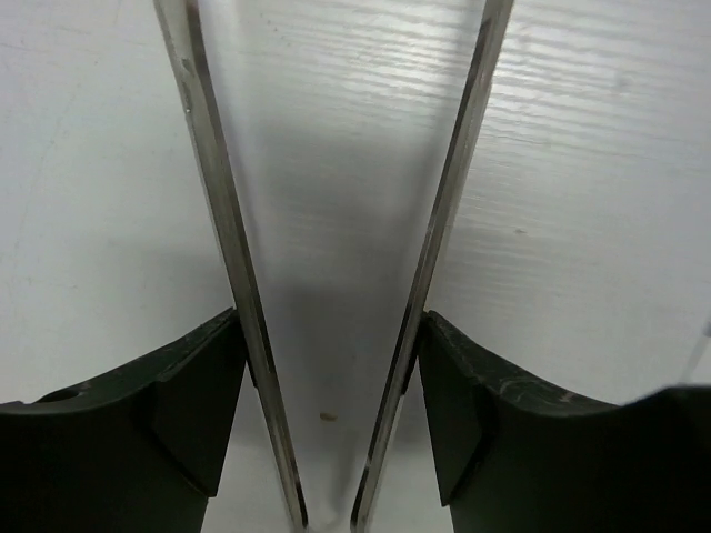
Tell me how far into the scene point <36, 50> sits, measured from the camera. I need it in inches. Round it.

6 in

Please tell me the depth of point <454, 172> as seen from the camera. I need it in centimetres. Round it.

14 cm

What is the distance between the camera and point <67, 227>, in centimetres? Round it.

16 cm

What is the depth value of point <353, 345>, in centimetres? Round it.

16 cm

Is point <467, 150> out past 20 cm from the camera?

Nope

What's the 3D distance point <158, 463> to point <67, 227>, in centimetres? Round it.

12 cm

